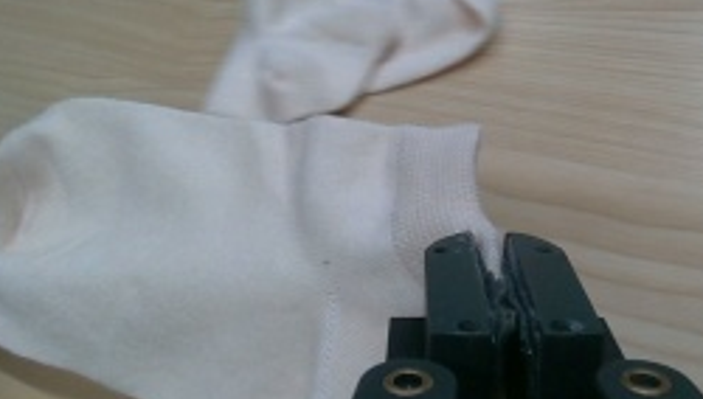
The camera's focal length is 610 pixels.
how far away is the spot at column 279, row 366 from the camera in this shot
I need it in centimetres. Answer in JSON.

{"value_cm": 12.9}

I'd like to know the distance between the sock near column 212, row 254 and the spot at column 577, row 99. I need it in centimetres. Answer in JSON.

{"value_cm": 13.1}

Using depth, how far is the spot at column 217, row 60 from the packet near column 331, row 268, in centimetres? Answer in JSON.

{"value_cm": null}

Now find how far the spot at column 150, row 21 is from the spot at column 237, row 324. I need it in centimetres. Answer in JSON.

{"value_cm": 23.2}

